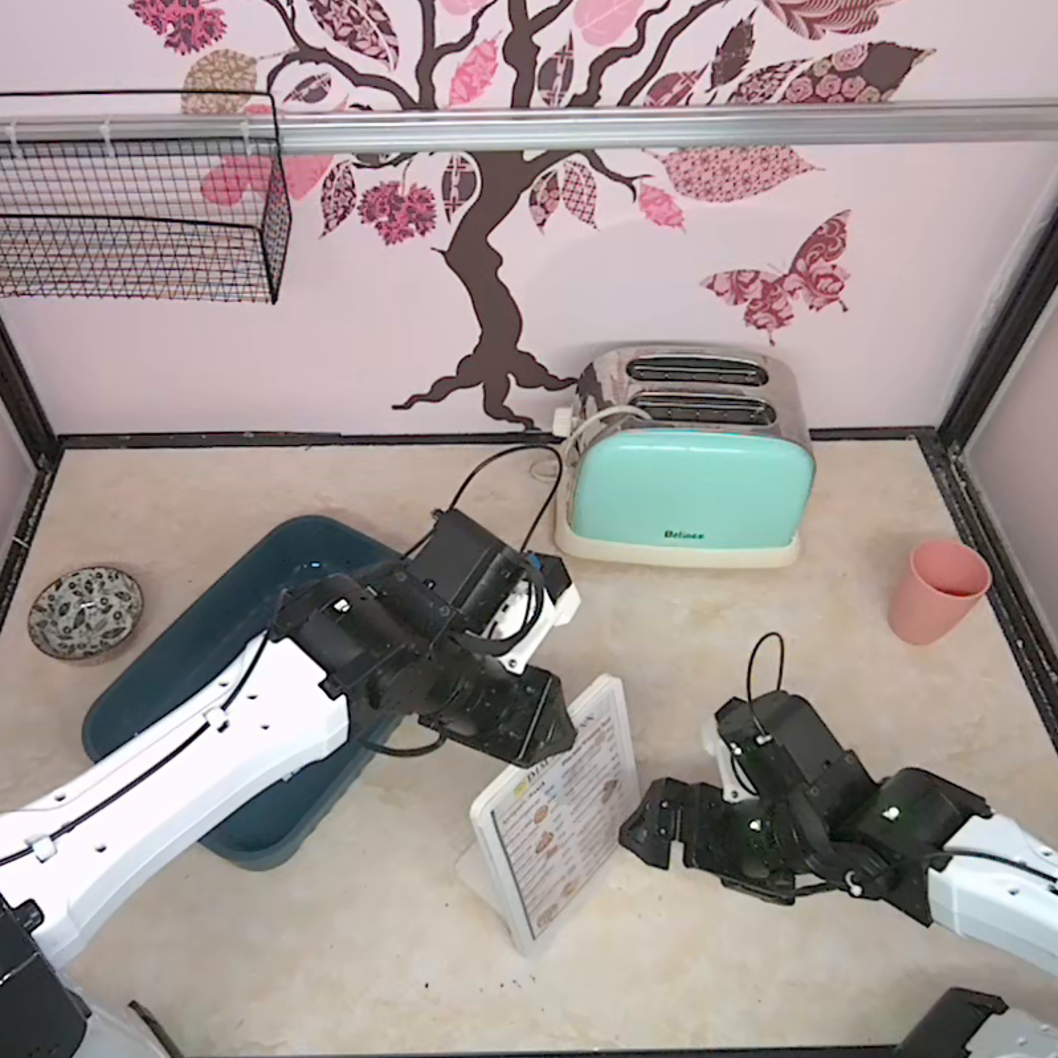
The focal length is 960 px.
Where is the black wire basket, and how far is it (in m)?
(4, 196), 0.964 m
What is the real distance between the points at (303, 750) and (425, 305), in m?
0.735
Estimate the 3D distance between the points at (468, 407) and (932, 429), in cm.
62.6
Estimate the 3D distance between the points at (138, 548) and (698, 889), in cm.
71.9
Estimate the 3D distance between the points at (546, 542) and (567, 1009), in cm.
49.7
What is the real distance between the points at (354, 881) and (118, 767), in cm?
47.3
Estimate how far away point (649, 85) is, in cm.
94.3
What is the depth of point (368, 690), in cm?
52.1
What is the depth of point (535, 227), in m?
1.066
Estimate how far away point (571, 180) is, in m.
1.028
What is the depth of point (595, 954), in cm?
84.3
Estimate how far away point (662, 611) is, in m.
1.067
